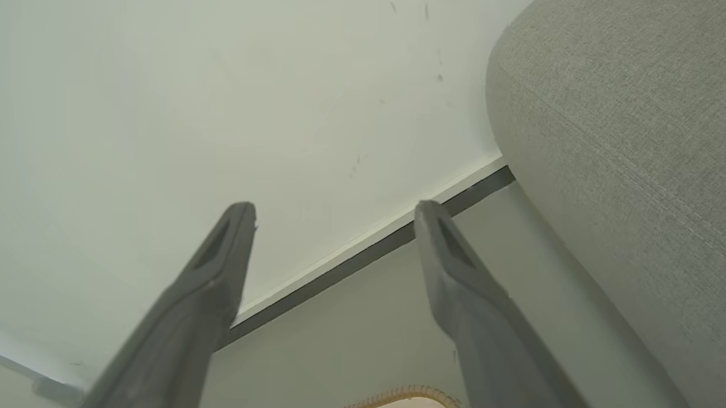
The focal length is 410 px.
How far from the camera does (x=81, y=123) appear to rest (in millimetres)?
582

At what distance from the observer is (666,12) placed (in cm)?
26.8

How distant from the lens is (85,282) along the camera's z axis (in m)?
0.77

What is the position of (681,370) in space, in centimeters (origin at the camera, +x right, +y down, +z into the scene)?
(20.1, 10.5, 25.2)

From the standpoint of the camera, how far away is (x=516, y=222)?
65.6cm

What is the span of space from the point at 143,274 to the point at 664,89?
0.83m

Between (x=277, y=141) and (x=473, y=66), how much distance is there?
312mm

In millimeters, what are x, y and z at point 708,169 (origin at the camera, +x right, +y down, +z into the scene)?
(180, -18, 209)

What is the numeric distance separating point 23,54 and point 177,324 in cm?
65.9

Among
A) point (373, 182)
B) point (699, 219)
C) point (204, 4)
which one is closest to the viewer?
point (699, 219)

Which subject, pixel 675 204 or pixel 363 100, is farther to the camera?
pixel 363 100

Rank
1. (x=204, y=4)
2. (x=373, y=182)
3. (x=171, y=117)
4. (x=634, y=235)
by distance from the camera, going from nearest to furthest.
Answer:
(x=634, y=235) → (x=204, y=4) → (x=171, y=117) → (x=373, y=182)

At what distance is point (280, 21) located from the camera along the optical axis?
52.4 centimetres

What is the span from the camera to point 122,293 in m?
0.80

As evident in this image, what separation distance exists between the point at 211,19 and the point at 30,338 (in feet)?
2.77

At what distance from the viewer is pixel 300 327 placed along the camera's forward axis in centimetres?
81.9

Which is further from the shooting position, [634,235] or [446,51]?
[446,51]

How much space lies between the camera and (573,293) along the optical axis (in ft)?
1.75

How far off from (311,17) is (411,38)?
0.14m

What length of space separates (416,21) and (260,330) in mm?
700

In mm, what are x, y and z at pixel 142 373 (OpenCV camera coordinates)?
(-34, 26, 61)

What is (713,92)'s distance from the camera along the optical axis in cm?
21.9

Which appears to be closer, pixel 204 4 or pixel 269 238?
pixel 204 4
